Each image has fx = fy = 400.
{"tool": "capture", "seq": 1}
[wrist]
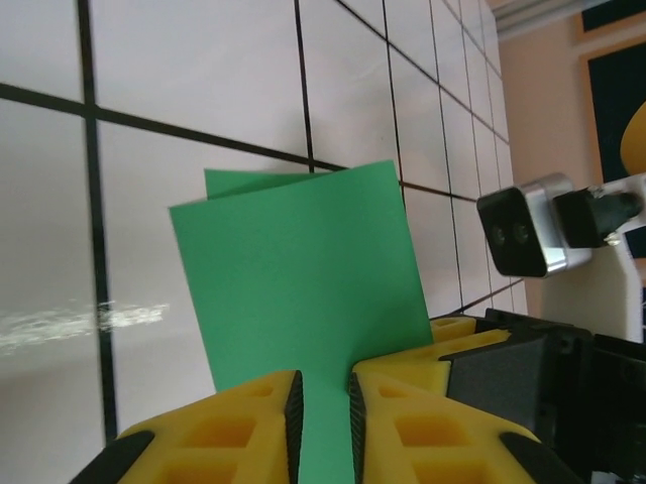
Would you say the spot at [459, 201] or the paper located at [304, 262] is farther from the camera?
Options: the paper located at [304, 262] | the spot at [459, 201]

the spot at [459, 201]

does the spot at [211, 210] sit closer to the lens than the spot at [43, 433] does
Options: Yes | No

No

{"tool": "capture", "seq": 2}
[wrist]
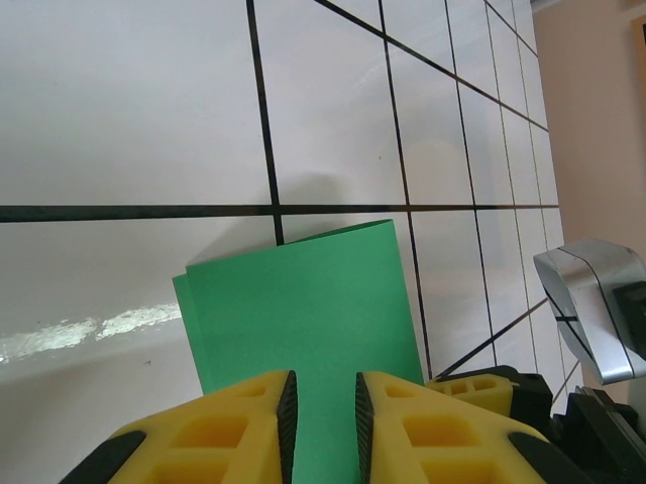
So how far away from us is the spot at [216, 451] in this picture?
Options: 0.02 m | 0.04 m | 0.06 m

0.06 m

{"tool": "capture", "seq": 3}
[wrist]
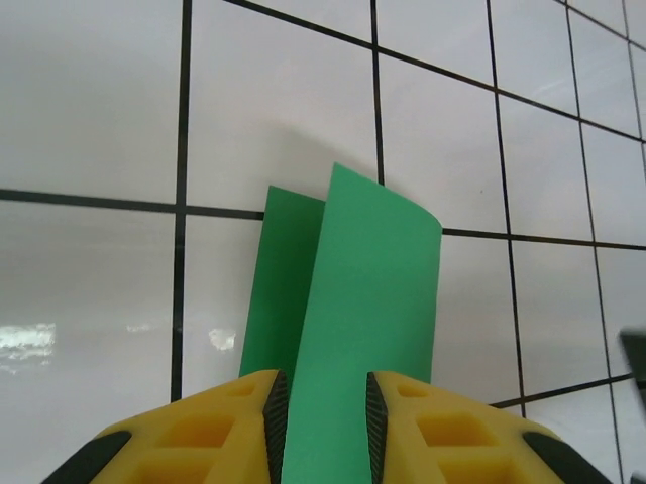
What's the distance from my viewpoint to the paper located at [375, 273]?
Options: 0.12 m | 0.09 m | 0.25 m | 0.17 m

0.17 m

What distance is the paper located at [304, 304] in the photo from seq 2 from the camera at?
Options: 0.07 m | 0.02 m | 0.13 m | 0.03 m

0.13 m

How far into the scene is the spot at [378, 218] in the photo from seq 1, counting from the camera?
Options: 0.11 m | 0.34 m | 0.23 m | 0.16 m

0.16 m

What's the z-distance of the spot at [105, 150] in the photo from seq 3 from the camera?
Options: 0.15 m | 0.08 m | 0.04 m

0.15 m

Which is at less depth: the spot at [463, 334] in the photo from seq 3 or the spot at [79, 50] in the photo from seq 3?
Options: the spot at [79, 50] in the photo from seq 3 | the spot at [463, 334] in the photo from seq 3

the spot at [79, 50] in the photo from seq 3

